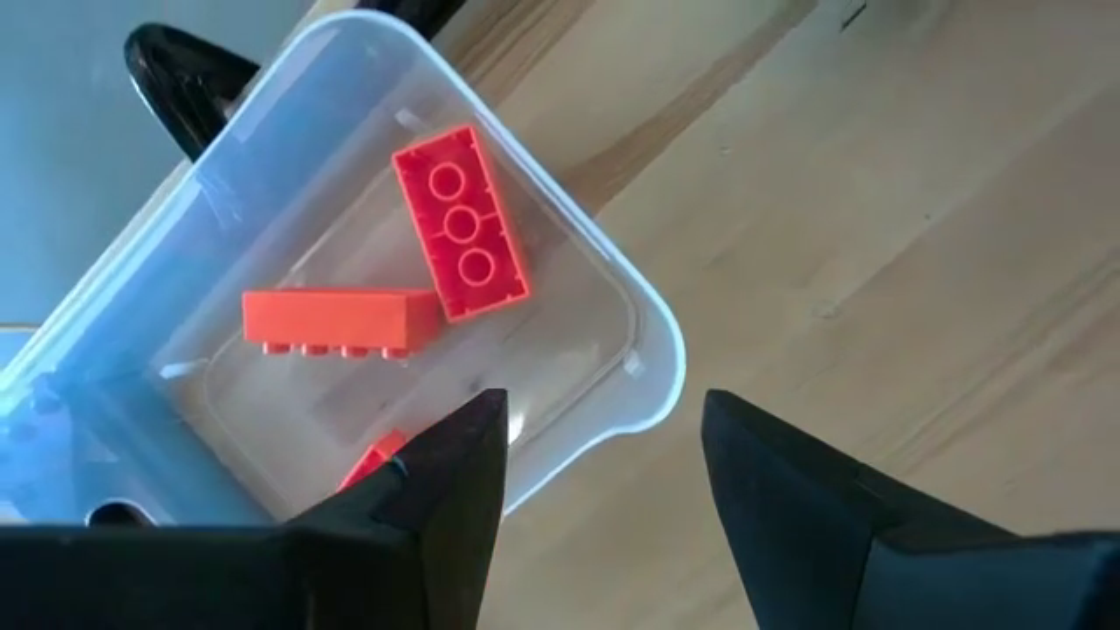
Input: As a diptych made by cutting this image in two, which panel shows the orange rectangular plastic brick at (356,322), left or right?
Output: left
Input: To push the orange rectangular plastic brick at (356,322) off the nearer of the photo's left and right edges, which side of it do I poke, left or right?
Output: right
